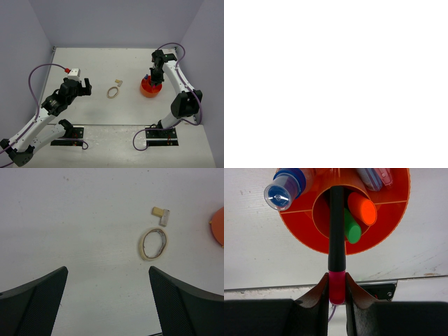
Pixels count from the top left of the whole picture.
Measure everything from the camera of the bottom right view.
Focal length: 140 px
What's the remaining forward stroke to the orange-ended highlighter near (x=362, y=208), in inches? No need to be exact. About 1in along the axis.
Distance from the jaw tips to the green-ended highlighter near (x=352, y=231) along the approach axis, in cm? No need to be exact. About 2cm.
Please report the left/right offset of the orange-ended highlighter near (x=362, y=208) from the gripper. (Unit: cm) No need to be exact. Should be 2cm right.
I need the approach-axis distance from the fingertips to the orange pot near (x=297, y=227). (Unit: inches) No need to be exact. Around 3in forward.
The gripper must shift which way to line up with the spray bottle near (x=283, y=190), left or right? Pretty sure it's left.
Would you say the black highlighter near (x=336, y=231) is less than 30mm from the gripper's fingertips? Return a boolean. False
